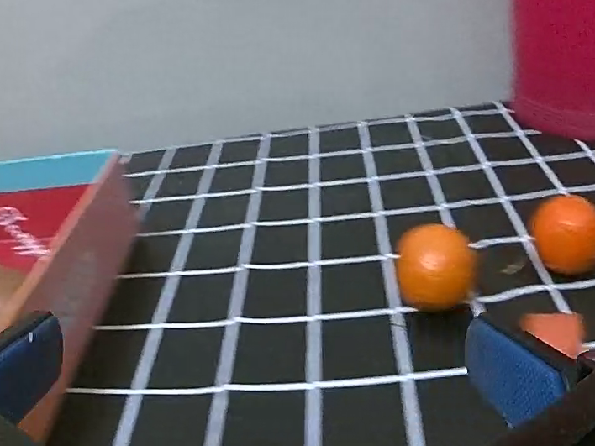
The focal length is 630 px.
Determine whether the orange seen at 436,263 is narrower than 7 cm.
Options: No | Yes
Yes
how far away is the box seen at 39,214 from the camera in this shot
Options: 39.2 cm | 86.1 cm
39.2 cm
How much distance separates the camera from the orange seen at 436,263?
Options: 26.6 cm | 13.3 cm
26.6 cm
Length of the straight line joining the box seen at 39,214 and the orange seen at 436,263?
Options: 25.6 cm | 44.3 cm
25.6 cm
